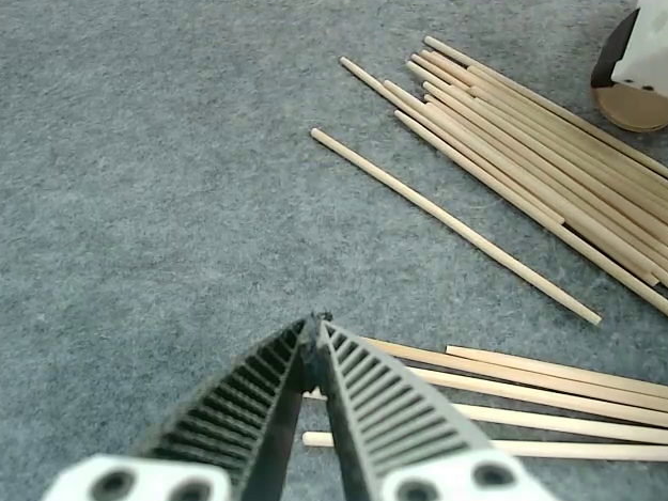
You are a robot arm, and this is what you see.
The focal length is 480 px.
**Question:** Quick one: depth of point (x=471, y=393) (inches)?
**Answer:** 8.4 in or so.

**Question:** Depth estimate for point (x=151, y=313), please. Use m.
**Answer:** 0.247 m or so.

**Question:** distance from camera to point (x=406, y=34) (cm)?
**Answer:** Approximately 37.0 cm.

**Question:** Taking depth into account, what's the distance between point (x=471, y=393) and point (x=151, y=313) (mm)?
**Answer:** Close to 160 mm.

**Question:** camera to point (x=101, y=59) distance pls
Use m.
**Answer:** Somewhere near 0.381 m.

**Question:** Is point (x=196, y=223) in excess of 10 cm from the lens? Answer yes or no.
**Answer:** yes

